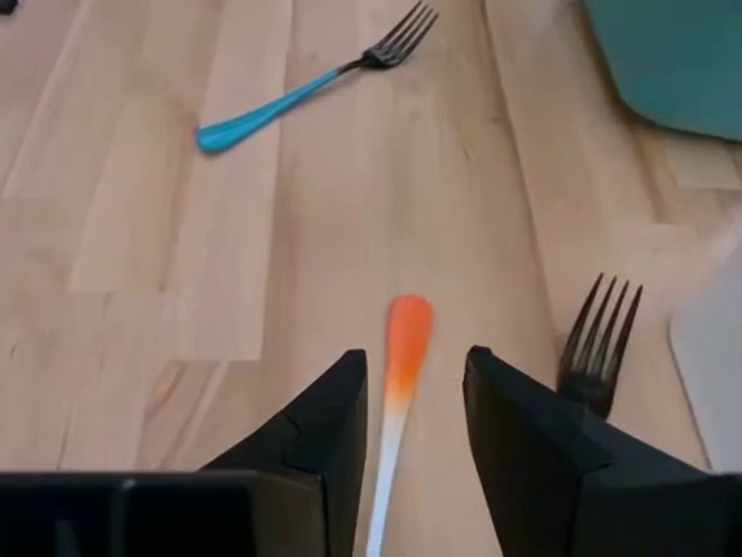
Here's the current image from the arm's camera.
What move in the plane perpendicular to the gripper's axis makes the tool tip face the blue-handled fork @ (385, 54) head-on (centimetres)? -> left 0.3 cm; up 7.9 cm
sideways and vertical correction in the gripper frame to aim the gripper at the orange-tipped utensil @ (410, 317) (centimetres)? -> right 0.7 cm; down 4.3 cm
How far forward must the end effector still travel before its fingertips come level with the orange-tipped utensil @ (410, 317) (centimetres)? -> 11.8 cm
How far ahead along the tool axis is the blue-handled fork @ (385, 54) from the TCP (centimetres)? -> 25.5 cm
